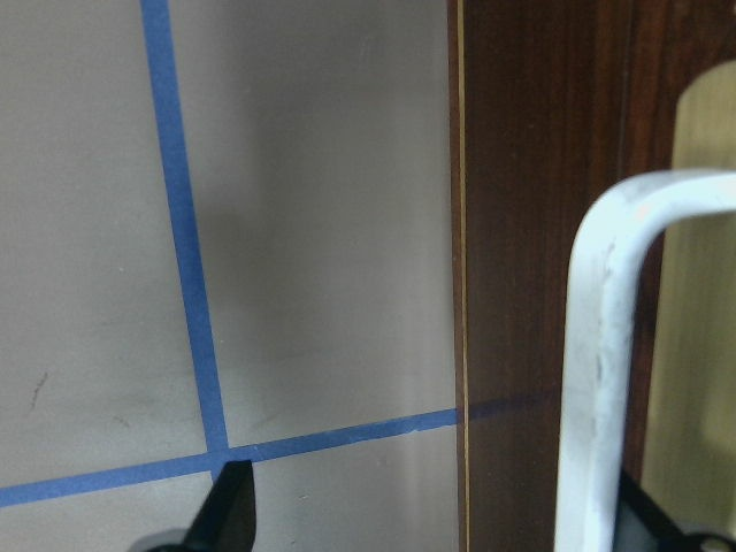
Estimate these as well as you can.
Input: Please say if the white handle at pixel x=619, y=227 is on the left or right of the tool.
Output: right
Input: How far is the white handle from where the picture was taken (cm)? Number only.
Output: 10.2
